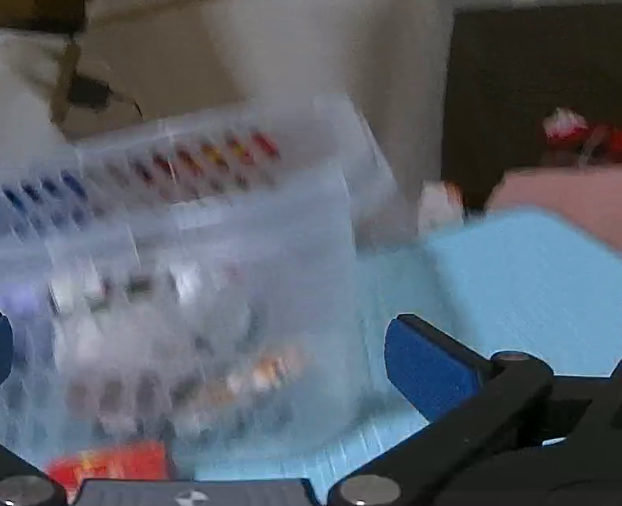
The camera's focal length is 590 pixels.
Distance, the spot at pixel (231, 345) to the spot at pixel (307, 448) (mm)? -> Around 65 mm, point to point.
Along the viewing direction, how far away is the basket at (178, 220) (mm)? -> Maybe 179 mm.
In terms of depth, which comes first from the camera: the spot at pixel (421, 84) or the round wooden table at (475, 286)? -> This image doesn't seem to have a round wooden table in it.
How far away from the viewer does the spot at pixel (319, 376) sit (mm)? -> Somewhere near 230 mm.
Find the red box. Give the pixel, then the depth in mm. -> (111, 466), 230 mm
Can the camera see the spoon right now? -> No.
